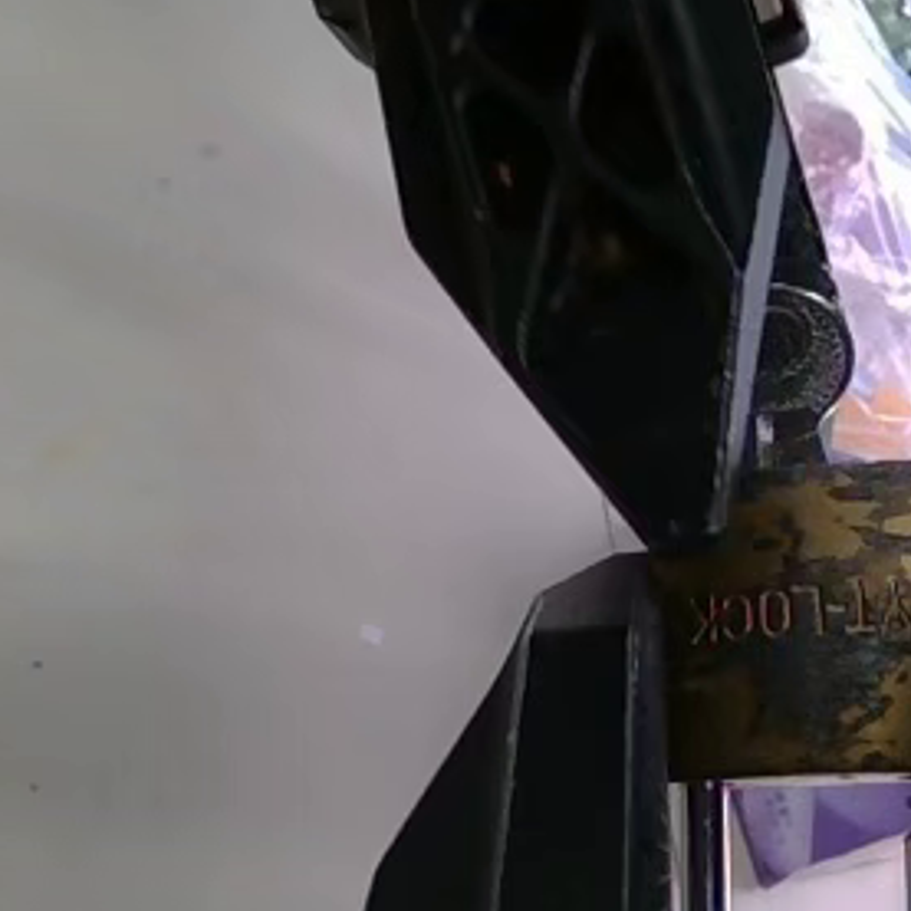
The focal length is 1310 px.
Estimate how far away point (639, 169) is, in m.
0.09
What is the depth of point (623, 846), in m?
0.07
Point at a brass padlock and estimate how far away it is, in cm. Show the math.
Location: (813, 626)
Opposite edges: (808, 467), (816, 773)
Size in the image = sqrt((816 - 808)^2 + (773 - 467)^2) = 306 px
True size ≈ 2.2 cm
Distance from the camera = focal length * true size / size in the image = 1310 * 2.2 / 306 = 9.4 cm
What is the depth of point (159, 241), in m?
0.29
